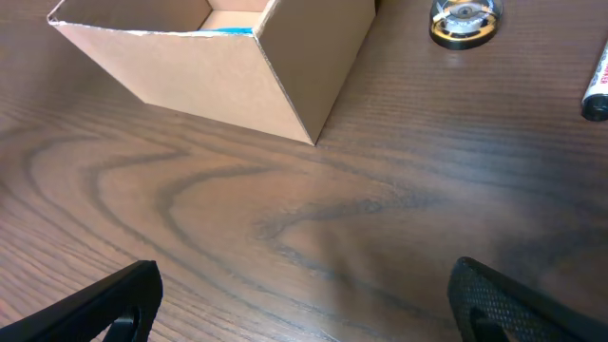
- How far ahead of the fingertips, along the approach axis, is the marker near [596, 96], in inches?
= 4
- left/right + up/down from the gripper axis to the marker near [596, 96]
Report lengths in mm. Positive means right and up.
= (+158, +39)
